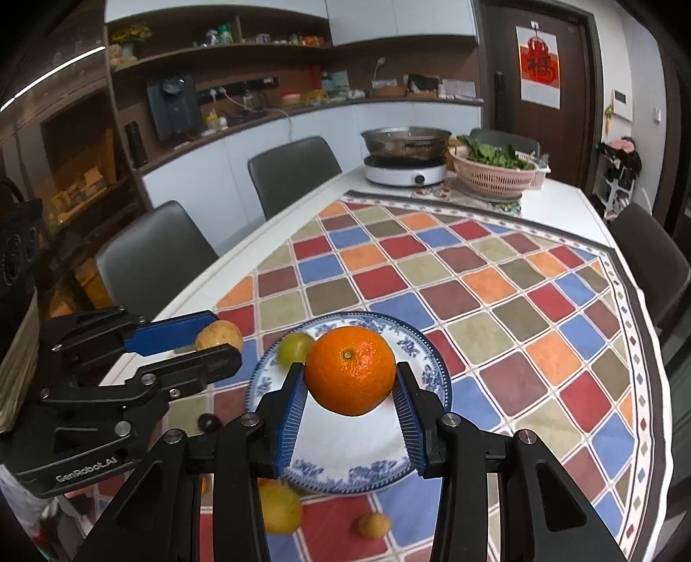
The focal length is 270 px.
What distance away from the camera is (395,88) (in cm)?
145.7

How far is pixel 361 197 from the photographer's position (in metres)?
0.65

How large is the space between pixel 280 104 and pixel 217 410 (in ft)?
5.84

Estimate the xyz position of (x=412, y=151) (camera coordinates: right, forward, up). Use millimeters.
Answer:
(157, 584, 369)

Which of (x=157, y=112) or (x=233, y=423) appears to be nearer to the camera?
(x=233, y=423)

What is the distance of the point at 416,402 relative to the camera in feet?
0.28

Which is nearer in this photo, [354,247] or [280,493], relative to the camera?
[280,493]

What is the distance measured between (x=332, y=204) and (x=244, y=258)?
0.878 feet

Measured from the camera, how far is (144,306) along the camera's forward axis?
0.65 metres

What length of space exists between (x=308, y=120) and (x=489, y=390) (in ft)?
4.99

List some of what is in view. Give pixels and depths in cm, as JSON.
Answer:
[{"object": "orange", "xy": [351, 370], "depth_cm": 10.2}, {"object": "dark small fruit", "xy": [208, 422], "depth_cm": 23.5}, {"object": "small tan fruit", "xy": [374, 524], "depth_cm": 15.2}, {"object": "brown fruit", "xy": [219, 335], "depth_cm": 12.8}]

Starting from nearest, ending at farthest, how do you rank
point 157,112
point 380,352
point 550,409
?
point 380,352 → point 550,409 → point 157,112

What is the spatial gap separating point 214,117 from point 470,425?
1.61 m

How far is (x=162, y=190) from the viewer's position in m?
0.72

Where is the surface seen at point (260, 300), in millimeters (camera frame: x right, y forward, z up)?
(-140, 403, -4)

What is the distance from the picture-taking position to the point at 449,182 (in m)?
0.70

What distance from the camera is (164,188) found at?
0.73m

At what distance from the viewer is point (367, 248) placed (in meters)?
0.47
